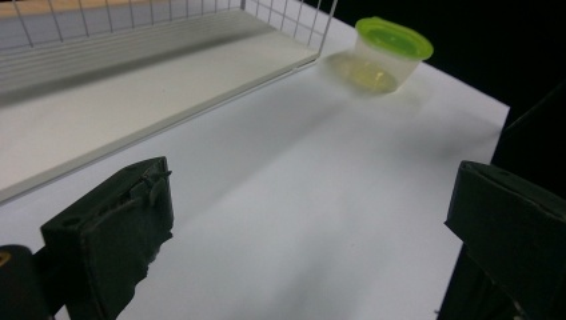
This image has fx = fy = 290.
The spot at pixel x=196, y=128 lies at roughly 26.7 centimetres from the camera.
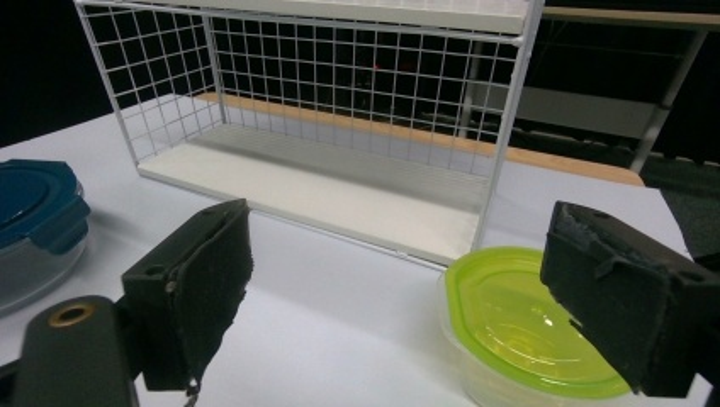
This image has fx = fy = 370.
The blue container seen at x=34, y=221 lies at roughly 25.8 centimetres from the camera.
